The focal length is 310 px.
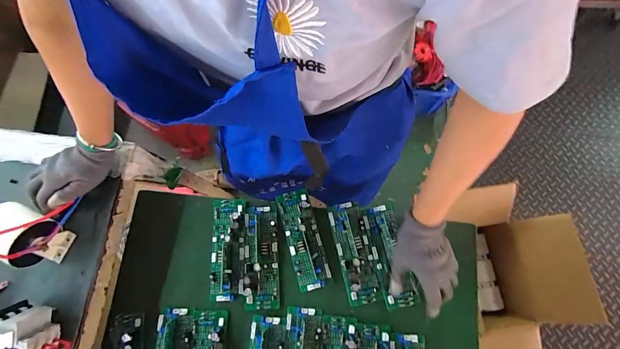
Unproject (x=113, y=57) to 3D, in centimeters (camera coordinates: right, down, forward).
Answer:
(-15.1, -9.0, 24.0)

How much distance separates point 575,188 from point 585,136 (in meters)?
0.255

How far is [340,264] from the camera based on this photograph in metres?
0.563

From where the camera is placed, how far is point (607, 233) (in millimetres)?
1245

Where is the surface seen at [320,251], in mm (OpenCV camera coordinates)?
(20, 140, 567)

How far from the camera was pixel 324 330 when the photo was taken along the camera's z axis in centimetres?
53.7

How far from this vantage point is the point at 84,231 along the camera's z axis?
51.9 centimetres

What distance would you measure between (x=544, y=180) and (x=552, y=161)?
0.304 feet

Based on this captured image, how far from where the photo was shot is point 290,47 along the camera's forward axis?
0.697 ft

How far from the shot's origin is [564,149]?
1336 millimetres

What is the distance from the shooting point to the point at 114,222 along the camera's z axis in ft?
1.712

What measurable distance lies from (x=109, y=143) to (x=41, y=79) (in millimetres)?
1262

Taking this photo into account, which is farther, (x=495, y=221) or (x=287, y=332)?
(x=495, y=221)

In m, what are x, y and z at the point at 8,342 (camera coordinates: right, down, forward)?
(-0.435, 0.242, 0.449)

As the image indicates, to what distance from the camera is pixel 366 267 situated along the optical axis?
22.16 inches

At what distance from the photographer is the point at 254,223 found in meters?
0.570

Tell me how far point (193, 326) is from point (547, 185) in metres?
1.431

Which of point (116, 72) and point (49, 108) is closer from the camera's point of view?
point (116, 72)

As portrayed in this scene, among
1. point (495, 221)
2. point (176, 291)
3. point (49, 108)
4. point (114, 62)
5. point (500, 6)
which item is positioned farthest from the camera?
point (49, 108)

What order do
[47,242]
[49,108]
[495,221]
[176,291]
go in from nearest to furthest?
1. [47,242]
2. [176,291]
3. [495,221]
4. [49,108]

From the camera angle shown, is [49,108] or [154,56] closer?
[154,56]

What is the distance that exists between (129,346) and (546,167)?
1.558 meters

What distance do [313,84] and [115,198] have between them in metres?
0.443
